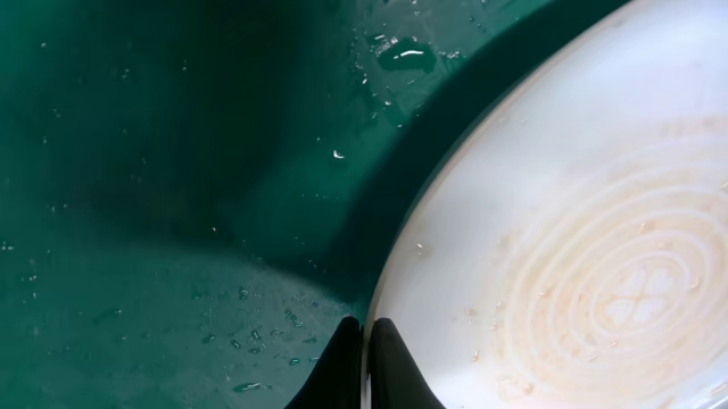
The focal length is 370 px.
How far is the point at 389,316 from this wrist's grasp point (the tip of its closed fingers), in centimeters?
1.4

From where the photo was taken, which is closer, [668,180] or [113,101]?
[113,101]

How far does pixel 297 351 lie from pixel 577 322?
3.51 inches

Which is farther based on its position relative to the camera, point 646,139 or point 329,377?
point 646,139

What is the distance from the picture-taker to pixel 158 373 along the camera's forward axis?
0.105m

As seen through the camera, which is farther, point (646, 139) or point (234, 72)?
point (646, 139)

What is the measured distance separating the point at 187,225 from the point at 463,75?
0.074m

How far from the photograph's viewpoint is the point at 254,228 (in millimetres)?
91

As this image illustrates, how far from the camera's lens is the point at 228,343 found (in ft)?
0.343

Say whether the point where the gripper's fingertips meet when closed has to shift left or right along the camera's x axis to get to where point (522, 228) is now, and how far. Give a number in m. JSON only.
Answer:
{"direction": "right", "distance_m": 0.044}

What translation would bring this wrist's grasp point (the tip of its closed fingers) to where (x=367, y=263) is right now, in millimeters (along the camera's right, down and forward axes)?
(2, -18, 5)

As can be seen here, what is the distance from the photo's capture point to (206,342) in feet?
0.339

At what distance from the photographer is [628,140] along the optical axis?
0.316 feet

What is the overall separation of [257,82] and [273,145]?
0.55 inches

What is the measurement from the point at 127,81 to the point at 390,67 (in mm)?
54

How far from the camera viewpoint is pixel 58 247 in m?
0.085

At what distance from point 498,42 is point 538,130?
2.4 cm

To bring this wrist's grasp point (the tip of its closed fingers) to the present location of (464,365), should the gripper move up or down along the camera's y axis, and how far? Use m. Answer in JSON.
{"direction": "down", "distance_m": 0.018}

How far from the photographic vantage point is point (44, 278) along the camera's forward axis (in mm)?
88

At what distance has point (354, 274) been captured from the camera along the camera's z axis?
0.101m

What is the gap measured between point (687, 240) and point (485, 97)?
0.272 ft

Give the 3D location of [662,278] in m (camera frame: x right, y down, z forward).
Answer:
(0.095, 0.023, 0.117)

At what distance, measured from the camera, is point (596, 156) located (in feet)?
0.318

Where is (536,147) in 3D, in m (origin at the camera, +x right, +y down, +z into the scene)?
(0.043, -0.015, 0.094)

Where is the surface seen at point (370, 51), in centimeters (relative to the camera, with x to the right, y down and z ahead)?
(0.1, -3.3, 7.9)
